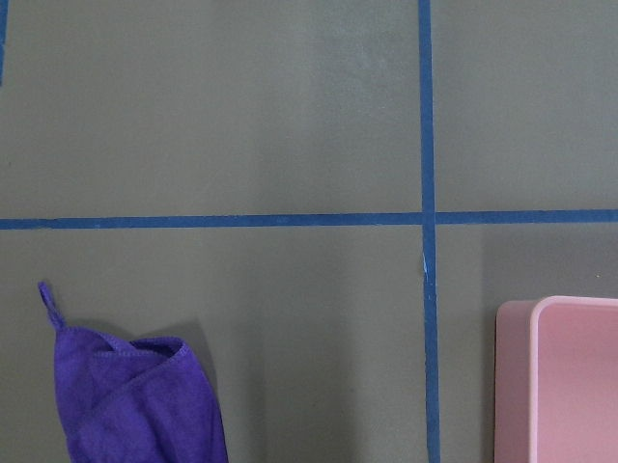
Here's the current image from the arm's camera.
[request] What distance is the spot at pixel 223,414 from the camera at? No need to be exact. Answer in a sentence.
[reply] It's roughly 38 cm from the lens.
[request] What distance is the spot at pixel 232,32 from the camera at? No need to be exact. Answer in a sentence.
[reply] It's roughly 40 cm from the lens.
[request] What distance is the spot at pixel 31,97 from the camera at? No need to be exact. Answer in a sentence.
[reply] It's roughly 42 cm from the lens.
